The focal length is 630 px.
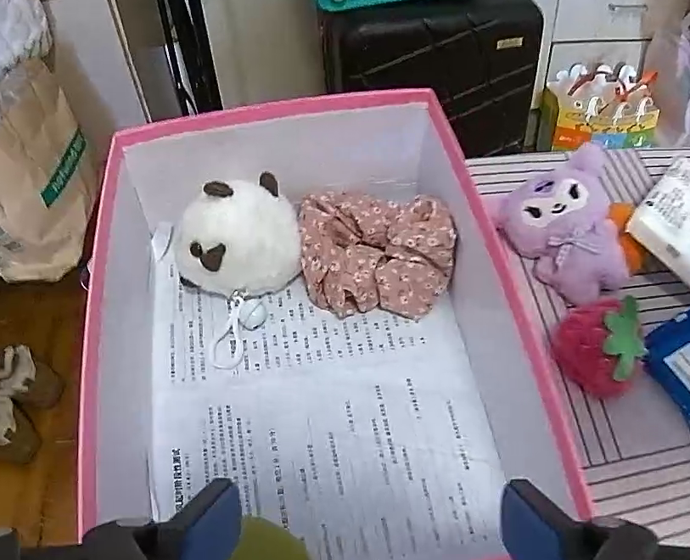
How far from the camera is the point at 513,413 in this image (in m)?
0.307

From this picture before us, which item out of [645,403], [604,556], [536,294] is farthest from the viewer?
[536,294]

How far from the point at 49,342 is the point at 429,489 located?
1.093 meters

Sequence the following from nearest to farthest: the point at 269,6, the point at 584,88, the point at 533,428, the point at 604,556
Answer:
the point at 604,556, the point at 533,428, the point at 269,6, the point at 584,88

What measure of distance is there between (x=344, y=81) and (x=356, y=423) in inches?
28.86

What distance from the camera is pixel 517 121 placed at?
3.602 ft

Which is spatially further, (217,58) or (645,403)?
(217,58)

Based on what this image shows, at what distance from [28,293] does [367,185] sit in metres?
1.118

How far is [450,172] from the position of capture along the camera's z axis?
364mm

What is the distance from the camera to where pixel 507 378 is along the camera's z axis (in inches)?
12.16

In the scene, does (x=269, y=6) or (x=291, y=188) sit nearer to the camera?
(x=291, y=188)

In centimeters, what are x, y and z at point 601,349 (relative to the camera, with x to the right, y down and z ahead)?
(15.0, 3.8, 35.0)

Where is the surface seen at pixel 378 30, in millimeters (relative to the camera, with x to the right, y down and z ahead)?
(47, -380, 911)

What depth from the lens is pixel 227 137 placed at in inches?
15.39

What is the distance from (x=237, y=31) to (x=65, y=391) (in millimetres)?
751

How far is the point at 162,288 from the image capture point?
1.407 feet

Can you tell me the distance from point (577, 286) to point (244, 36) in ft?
2.957

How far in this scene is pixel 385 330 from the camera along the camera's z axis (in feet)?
1.318

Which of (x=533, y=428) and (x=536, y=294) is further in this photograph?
(x=536, y=294)

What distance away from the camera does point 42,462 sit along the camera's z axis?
41.30 inches

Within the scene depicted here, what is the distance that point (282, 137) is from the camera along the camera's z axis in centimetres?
39.7

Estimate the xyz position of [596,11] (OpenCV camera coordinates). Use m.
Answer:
(0.516, -0.576, 1.176)

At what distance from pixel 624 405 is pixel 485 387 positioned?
0.095 metres
